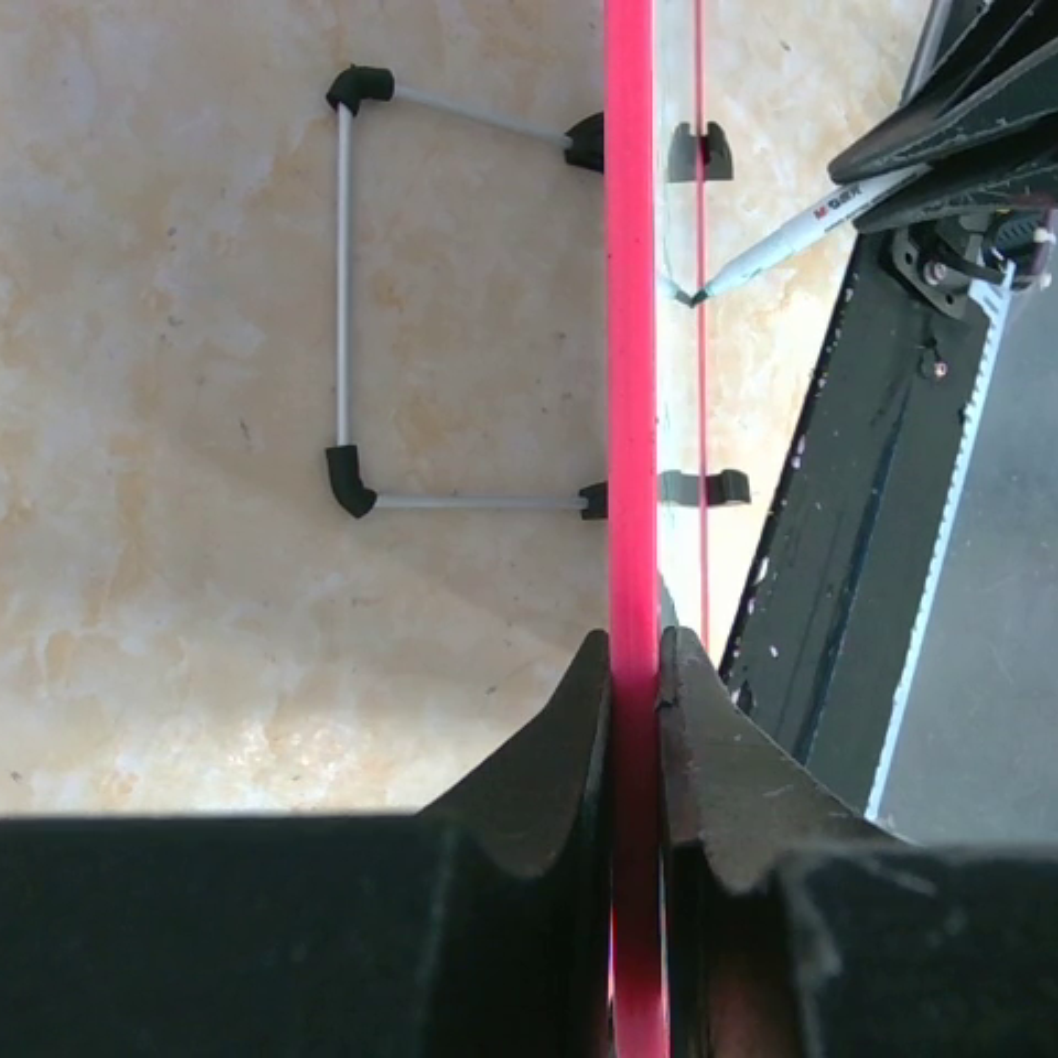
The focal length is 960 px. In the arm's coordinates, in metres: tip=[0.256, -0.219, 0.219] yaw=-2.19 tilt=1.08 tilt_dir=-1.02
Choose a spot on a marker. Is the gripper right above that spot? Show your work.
Marker: at (849, 199)
Where the gripper would land: (282, 626)
Offset right in the image ≈ 0.122 m
Offset up in the image ≈ 0.127 m
Image right, in the arm's axes = (cos(yaw), sin(yaw)) = (cos(-2.19), sin(-2.19)) = (-0.580, -0.814)
Image up, in the arm's axes = (-sin(yaw), cos(yaw)) = (0.814, -0.580)
Move = offset right × image right + offset up × image up = 0.122 × (-0.580, -0.814) + 0.127 × (0.814, -0.580) = (0.033, -0.173) m
Goal = tip + move = (0.256, -0.219) + (0.033, -0.173) = (0.289, -0.392) m
Distance to move = √(0.033² + (-0.173)²) = 0.176 m
Lined up (within 0.02 m)? 0.176 ≥ 0.02, so no
